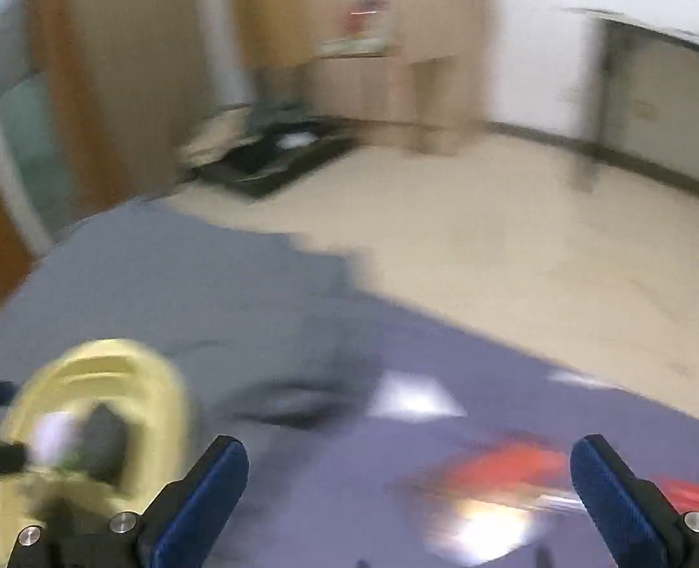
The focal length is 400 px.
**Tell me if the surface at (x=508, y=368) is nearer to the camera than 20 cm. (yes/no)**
no

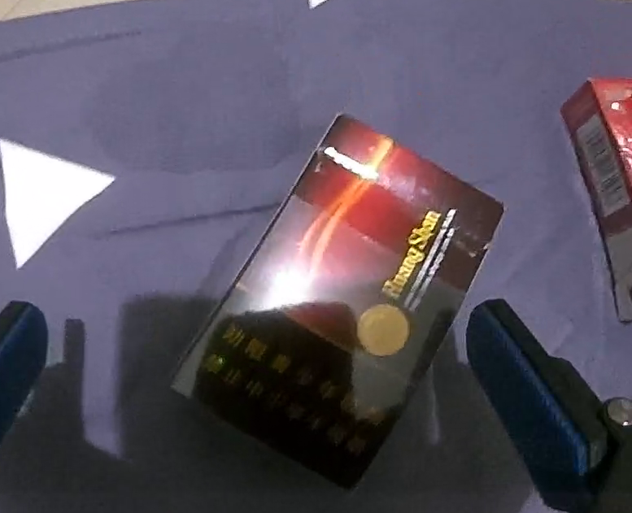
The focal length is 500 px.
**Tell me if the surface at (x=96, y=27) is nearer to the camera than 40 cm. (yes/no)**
yes

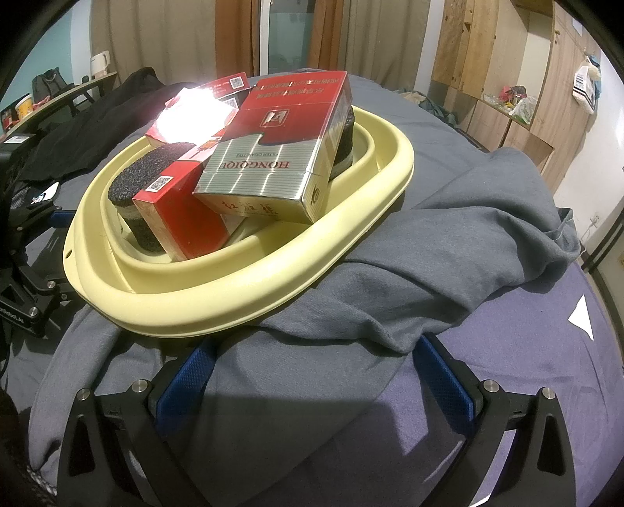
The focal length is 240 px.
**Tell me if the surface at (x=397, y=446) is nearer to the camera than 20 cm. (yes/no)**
yes

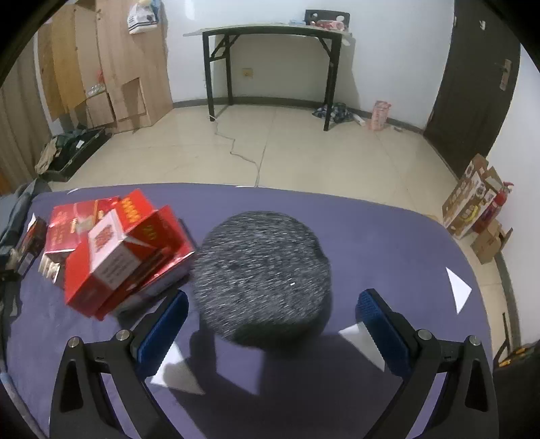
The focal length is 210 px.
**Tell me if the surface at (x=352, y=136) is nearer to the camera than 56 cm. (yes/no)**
no

